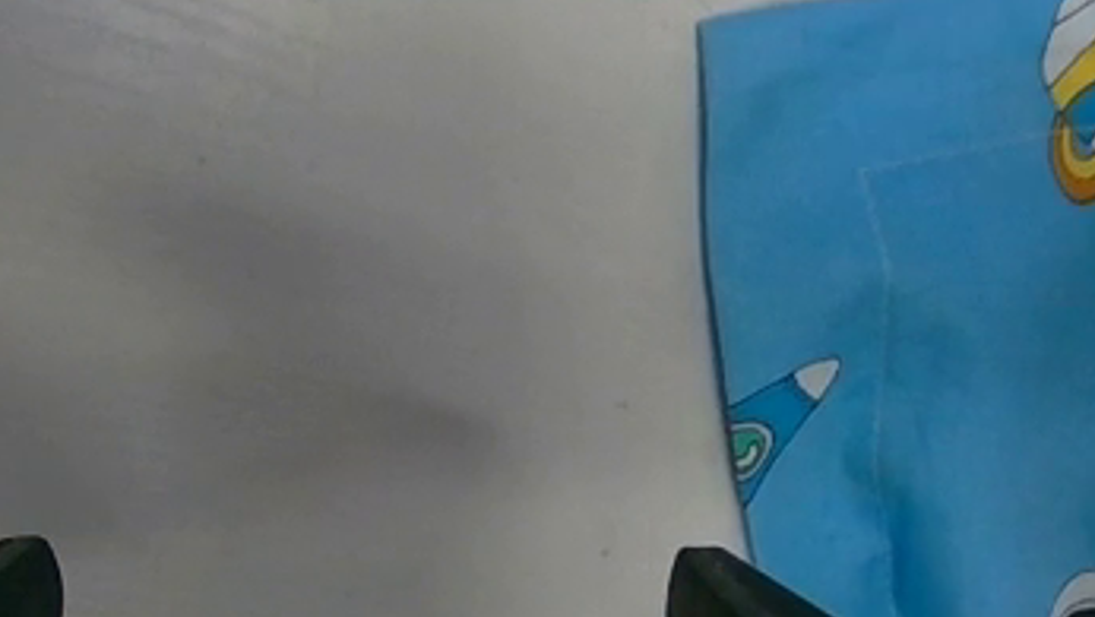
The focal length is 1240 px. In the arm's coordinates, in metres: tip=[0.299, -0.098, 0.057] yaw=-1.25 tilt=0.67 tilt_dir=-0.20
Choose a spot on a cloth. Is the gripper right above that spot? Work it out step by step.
Cloth: at (1071, 280)
Spot straight below the gripper: (275, 463)
Error right in the picture ≈ 0.142 m
Error up in the picture ≈ 0.020 m
Picture right, in the arm's axes = (cos(yaw), sin(yaw)) = (cos(-1.25), sin(-1.25)) = (0.315, -0.949)
Picture up, in the arm's axes = (-sin(yaw), cos(yaw)) = (0.949, 0.315)
Move = error right × picture right + error up × picture up = 0.142 × (0.315, -0.949) + 0.020 × (0.949, 0.315) = (0.064, -0.128) m
New position = tip + move = (0.299, -0.098) + (0.064, -0.128) = (0.363, -0.226) m
Length of the move = √(0.064² + (-0.128)²) = 0.143 m
Lined up (within 0.02 m)? 0.143 ≥ 0.02, so no
